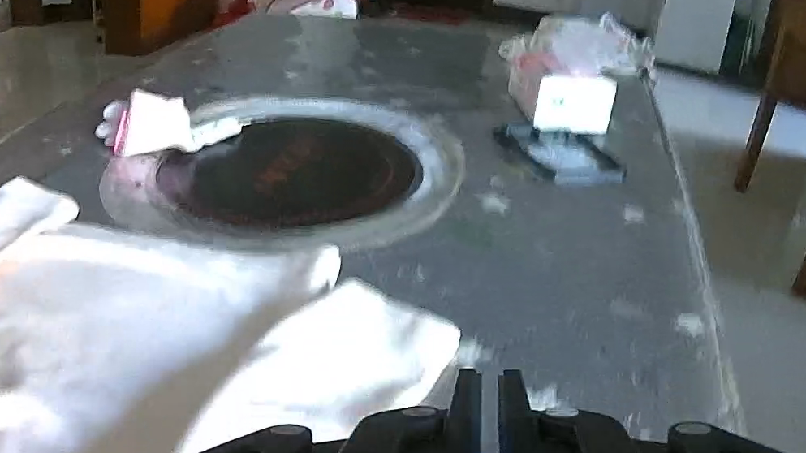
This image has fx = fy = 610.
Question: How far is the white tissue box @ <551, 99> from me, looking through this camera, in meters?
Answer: 0.608 meters

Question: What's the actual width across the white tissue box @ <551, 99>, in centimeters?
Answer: 6.2 centimeters

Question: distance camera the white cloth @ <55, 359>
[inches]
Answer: 10.1 inches

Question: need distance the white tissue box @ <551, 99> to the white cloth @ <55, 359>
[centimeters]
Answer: 50.4 centimeters

